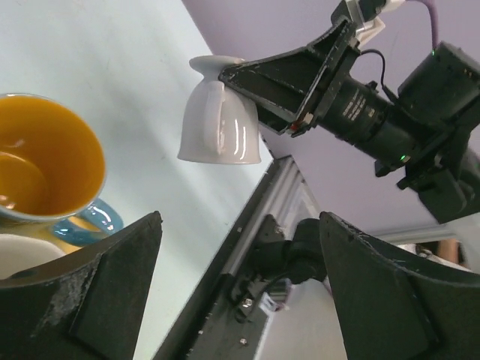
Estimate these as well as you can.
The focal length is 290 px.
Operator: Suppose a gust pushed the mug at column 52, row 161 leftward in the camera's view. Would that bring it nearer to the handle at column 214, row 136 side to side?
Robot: no
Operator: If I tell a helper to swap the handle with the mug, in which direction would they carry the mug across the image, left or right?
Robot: right
